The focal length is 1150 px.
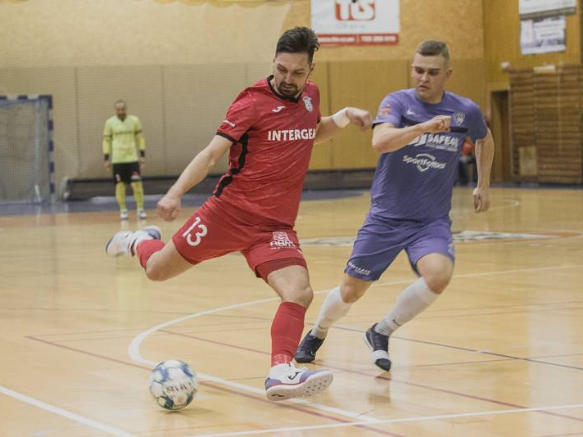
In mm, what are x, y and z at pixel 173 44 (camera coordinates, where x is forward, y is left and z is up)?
(28028, 2880, 4236)

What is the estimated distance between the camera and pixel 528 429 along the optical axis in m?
5.14

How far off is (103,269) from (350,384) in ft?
23.5

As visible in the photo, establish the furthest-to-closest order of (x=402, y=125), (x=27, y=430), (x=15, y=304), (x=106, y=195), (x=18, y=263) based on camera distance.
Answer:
(x=106, y=195) > (x=18, y=263) > (x=15, y=304) > (x=402, y=125) > (x=27, y=430)

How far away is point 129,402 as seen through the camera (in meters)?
5.95

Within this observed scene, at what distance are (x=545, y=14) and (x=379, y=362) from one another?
2532 cm

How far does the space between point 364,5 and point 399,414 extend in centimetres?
2691

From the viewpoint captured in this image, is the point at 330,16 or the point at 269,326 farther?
the point at 330,16

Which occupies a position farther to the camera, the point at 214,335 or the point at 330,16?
the point at 330,16

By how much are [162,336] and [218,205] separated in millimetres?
2281

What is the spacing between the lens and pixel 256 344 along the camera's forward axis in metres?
7.77

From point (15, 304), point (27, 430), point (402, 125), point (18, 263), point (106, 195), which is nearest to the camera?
point (27, 430)

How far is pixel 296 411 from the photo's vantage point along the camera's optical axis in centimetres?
570

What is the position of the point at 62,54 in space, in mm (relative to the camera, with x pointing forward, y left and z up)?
(27649, 5493, 3941)

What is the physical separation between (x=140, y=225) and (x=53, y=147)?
919 centimetres

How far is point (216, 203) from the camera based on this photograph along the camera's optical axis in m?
6.16

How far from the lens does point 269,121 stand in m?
6.03

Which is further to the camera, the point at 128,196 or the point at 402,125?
the point at 128,196

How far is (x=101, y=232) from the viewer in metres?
18.7

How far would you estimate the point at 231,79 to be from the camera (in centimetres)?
2827

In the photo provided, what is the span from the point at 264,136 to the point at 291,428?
160 centimetres

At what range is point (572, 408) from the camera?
18.2 feet

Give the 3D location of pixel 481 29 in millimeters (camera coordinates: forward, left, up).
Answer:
(33227, -5500, 5476)
